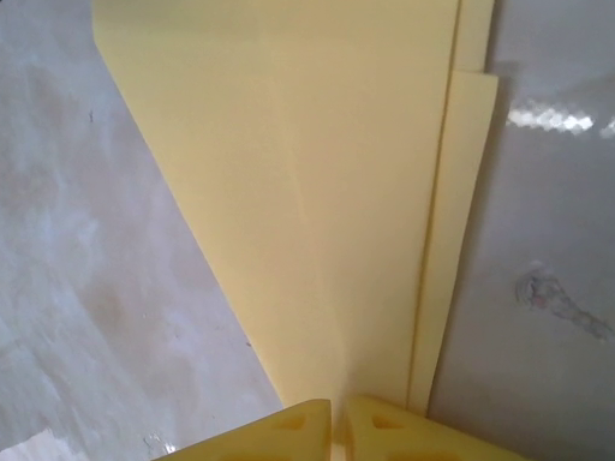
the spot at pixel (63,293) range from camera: 0.17 meters
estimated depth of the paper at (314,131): 0.09 meters
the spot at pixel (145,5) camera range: 0.11 meters
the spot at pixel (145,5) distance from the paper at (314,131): 0.06 meters
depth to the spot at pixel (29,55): 0.15 meters
